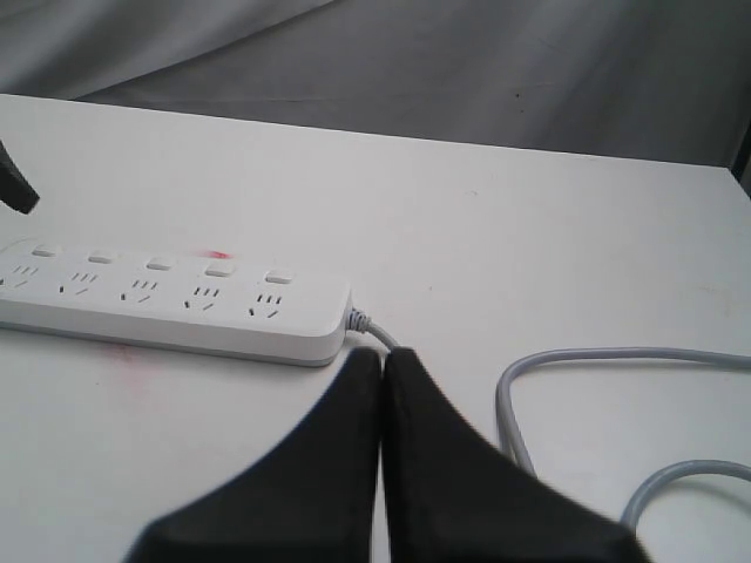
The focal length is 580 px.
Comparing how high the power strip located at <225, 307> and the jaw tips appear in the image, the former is higher.
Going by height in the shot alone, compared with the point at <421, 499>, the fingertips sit higher.
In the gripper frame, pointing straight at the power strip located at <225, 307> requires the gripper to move down.
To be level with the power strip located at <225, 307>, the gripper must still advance 0.242 meters.
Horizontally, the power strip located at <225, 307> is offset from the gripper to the left.
